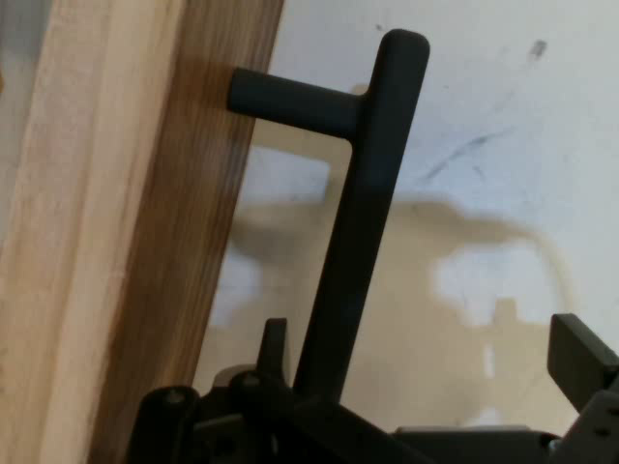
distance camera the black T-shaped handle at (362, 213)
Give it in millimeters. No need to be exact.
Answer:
about 171 millimeters
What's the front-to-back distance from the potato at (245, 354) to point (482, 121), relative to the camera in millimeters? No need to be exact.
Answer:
The camera can't see the potato from here.
